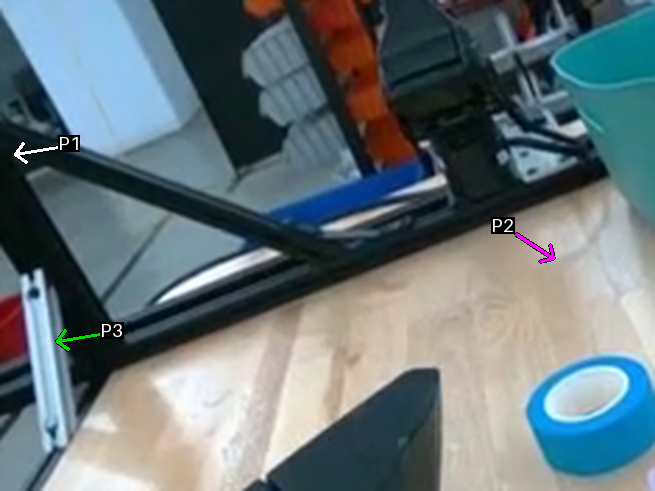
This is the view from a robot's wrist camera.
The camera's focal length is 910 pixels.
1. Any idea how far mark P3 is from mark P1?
6.0 inches
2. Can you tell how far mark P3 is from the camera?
30.5 inches
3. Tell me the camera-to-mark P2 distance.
25.0 inches
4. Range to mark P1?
30.1 inches
